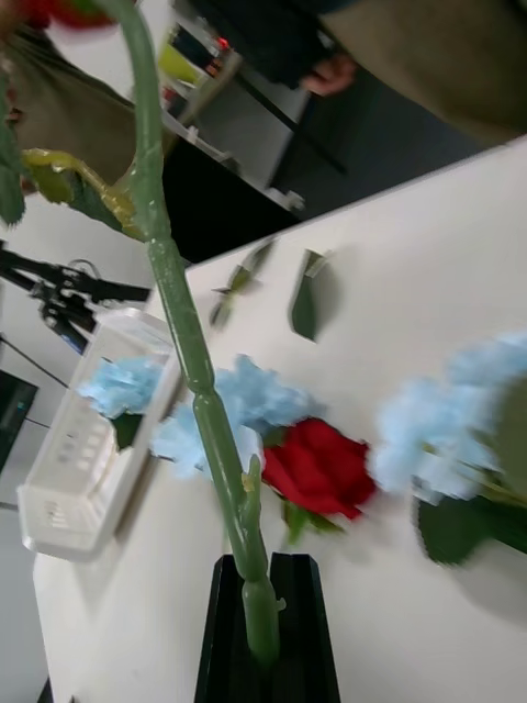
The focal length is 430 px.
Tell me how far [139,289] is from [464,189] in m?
0.87

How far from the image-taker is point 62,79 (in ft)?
4.20

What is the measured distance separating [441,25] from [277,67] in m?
0.21

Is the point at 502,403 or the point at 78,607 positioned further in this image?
the point at 78,607

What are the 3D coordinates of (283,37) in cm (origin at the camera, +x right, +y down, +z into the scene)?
(3.4, -41.1, 55.6)

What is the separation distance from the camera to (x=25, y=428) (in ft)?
6.60

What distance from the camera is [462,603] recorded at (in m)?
0.23

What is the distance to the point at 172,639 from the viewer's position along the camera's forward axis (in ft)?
1.42

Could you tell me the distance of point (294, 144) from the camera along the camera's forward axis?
2725 millimetres

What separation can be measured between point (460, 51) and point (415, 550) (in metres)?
0.61

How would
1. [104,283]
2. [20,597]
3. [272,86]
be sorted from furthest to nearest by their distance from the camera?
[272,86]
[20,597]
[104,283]

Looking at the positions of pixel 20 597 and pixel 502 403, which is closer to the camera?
pixel 502 403

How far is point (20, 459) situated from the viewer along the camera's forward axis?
2005 mm

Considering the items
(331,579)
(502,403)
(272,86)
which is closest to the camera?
(502,403)

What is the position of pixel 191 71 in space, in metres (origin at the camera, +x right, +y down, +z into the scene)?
(-0.329, -1.394, 2.118)

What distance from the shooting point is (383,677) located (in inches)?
9.96

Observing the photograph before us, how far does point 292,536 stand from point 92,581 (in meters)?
0.48

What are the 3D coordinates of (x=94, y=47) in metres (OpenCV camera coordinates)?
(-0.792, -1.484, 2.073)

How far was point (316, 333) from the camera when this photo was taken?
45.3 centimetres

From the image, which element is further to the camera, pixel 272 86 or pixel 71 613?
pixel 272 86

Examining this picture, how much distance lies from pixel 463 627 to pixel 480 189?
0.32 metres

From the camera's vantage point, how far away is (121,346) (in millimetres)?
861

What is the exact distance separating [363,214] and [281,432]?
0.27 meters
